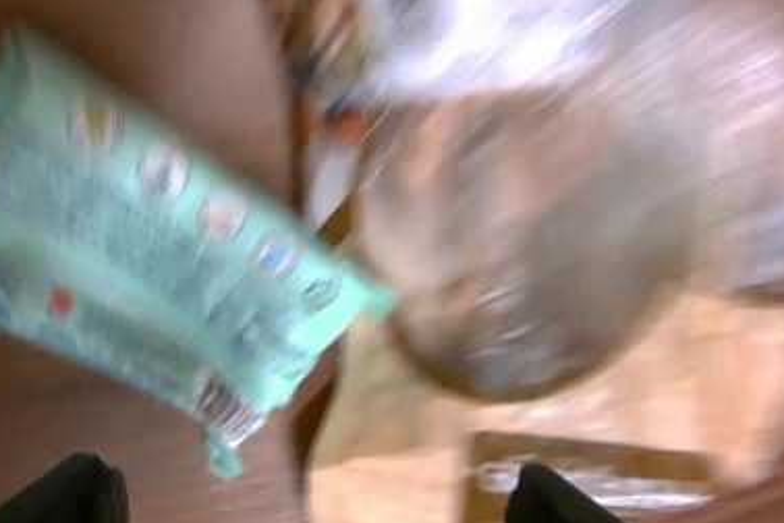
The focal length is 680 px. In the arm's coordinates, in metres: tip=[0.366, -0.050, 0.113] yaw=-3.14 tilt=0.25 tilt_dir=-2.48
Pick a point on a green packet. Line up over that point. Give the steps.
Green packet: pixel (90, 245)
Going straight down, the gripper lands at: (240, 280)
Error right in the image: about -0.037 m
Error up in the image: about 0.013 m
Image right, in the arm's axes = (cos(yaw), sin(yaw)) = (cos(-3.14), sin(-3.14)) = (-1.000, -0.002)
Image up, in the arm's axes = (-sin(yaw), cos(yaw)) = (0.002, -1.000)
Move = error right * image right + error up * image up = -0.037 * (-1.000, -0.002) + 0.013 * (0.002, -1.000) = (0.037, -0.013) m
Goal = tip + move = (0.366, -0.050) + (0.037, -0.013) = (0.403, -0.063) m
Distance to move = sqrt(0.037^2 + (-0.013)^2) = 0.039 m
Lined up already (within 0.02 m)? 0.039 >= 0.02, so no
